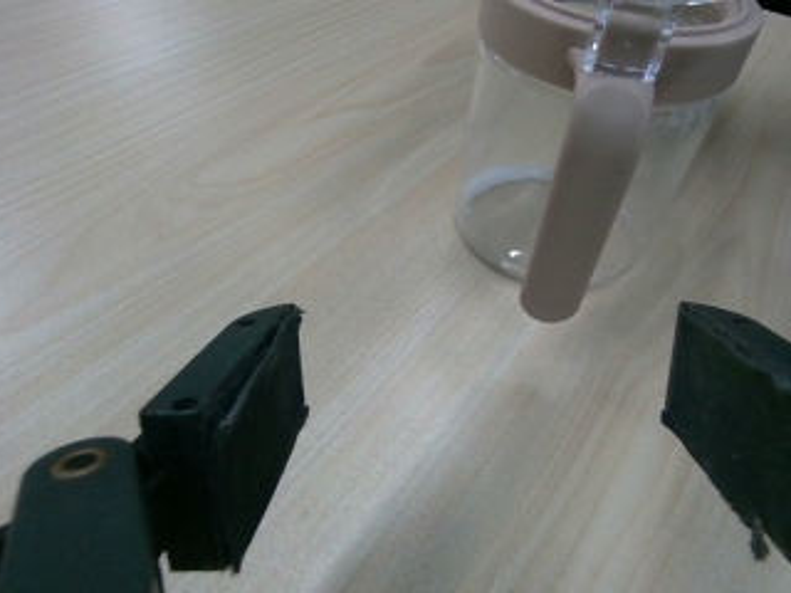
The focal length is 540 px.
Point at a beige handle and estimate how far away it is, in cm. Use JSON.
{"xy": [609, 117], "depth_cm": 11.9}
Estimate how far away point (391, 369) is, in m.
0.171
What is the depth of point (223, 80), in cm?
28.1
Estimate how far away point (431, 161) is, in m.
0.248
